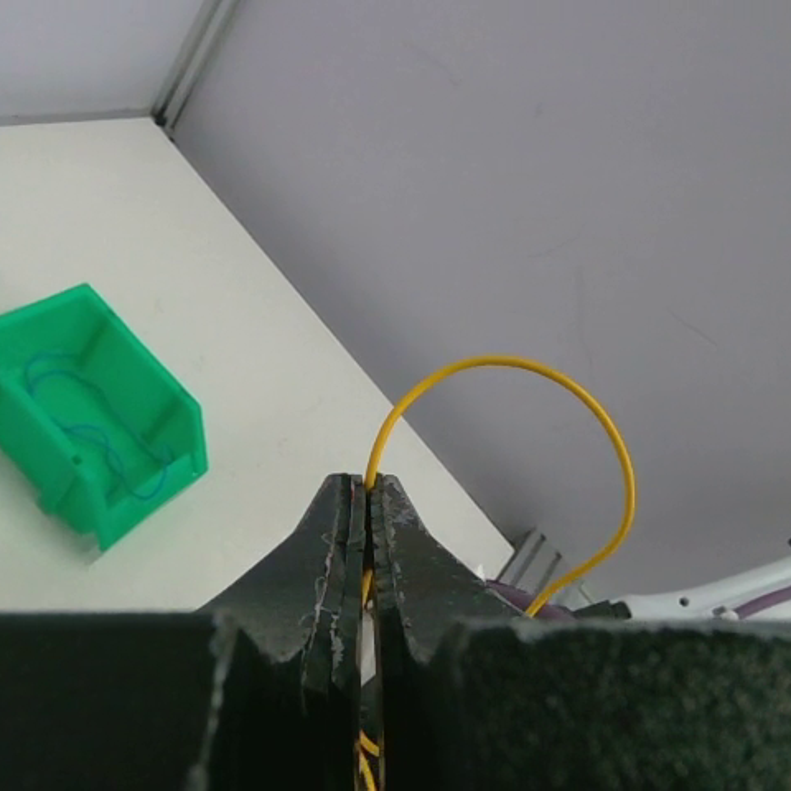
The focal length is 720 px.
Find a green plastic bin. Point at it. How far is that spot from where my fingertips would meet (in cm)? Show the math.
Where the fingertips would meet: pixel (369, 492), depth ≈ 14.9 cm
Green plastic bin: pixel (68, 394), depth ≈ 60.5 cm
Ahead = object depth - fingertip depth = 60.5 - 14.9 = 45.6 cm
Right of the fingertips ≈ -26.0 cm
Down from the fingertips ≈ -2.6 cm
Total distance = √(ahead² + right² + down²) = √(45.6² + (-26.0)² + (-2.6)²) = 52.6 cm
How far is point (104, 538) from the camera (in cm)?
51.7
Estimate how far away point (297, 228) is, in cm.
89.4
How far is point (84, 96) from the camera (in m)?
0.807
